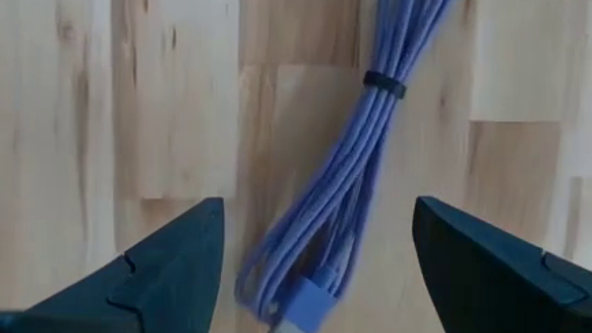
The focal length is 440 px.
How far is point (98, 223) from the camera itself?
16.2cm

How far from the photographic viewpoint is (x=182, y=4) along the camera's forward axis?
152mm

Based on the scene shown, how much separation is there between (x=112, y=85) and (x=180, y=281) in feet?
0.344

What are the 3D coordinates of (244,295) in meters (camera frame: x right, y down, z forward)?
(-0.020, 0.049, 0.171)

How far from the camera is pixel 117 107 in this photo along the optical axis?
0.156 m

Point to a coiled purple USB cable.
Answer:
[364, 152]

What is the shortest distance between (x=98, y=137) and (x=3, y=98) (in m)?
0.035

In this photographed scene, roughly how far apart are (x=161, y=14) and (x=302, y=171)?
7.6cm

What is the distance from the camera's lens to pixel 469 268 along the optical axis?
3.23 inches

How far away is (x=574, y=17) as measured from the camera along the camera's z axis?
0.170 metres

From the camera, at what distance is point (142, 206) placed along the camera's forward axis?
0.163 meters

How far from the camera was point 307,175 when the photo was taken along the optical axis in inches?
6.62

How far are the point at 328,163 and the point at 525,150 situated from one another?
8.3 cm

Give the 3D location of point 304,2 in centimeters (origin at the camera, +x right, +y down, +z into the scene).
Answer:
(0.3, -6.0, 15.7)

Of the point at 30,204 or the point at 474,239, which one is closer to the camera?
the point at 474,239

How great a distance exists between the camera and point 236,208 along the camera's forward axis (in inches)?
6.59

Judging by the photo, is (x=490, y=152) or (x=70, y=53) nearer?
(x=70, y=53)

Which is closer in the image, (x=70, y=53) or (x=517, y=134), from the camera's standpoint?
(x=70, y=53)
